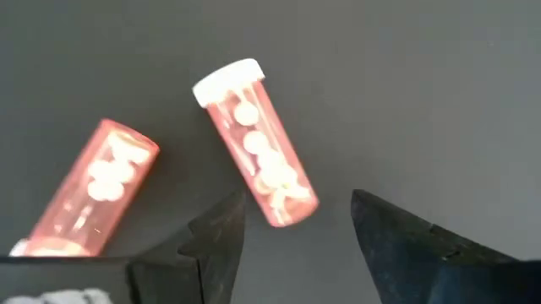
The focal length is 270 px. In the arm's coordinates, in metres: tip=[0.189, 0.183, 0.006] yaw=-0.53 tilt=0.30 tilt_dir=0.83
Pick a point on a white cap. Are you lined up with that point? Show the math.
White cap: pixel (228, 81)
Where the gripper would land: (298, 199)
Offset right in the image ≈ -0.027 m
Offset up in the image ≈ 0.047 m
Image right, in the arm's axes = (cos(yaw), sin(yaw)) = (cos(-0.53), sin(-0.53)) = (0.863, -0.506)
Image up, in the arm's axes = (-sin(yaw), cos(yaw)) = (0.506, 0.863)
Move = offset right · image right + offset up · image up = -0.027 · (0.863, -0.506) + 0.047 · (0.506, 0.863) = (0.000, 0.054) m
New position = tip + move = (0.189, 0.183) + (0.000, 0.054) = (0.189, 0.237) m
Length of the move = √(0.000² + 0.054²) = 0.054 m
Lined up (within 0.02 m)? 0.054 ≥ 0.02, so no
